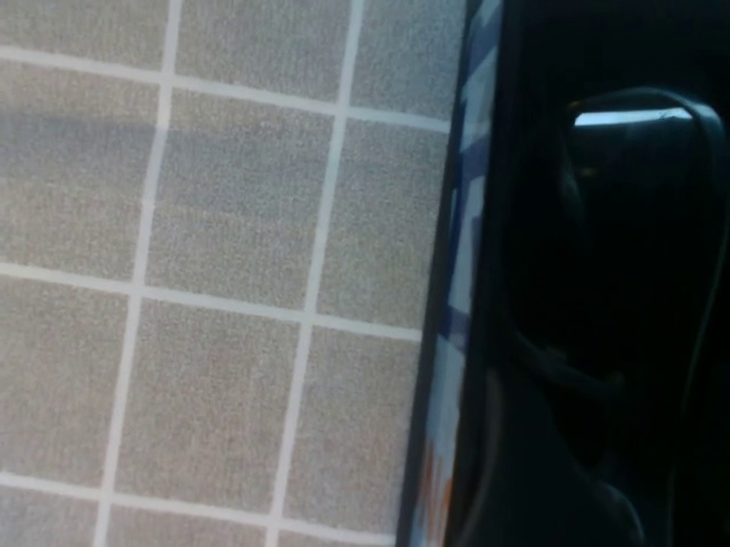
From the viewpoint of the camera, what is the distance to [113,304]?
0.156m

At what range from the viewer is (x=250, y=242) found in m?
0.156

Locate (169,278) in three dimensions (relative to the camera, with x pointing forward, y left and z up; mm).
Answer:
(156, 42, 1)

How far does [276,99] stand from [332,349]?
5.8 cm

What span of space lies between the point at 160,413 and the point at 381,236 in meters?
0.065

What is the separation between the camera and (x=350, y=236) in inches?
6.15

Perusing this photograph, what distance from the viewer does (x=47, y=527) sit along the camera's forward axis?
157 millimetres

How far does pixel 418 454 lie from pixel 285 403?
1.29 inches

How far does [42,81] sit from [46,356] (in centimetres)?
6.1

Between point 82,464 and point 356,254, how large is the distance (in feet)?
0.257

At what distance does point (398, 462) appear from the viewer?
159mm

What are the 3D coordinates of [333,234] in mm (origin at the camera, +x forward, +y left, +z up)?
(156, 5, 11)

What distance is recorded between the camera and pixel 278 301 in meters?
0.156

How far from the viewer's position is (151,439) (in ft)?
0.516

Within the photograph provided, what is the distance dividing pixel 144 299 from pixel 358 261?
0.049m

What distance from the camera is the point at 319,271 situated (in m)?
0.156

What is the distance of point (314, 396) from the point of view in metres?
0.158

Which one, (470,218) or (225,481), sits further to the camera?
(225,481)

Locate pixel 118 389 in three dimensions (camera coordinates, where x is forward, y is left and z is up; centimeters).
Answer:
(15.6, 5.4, -2.5)
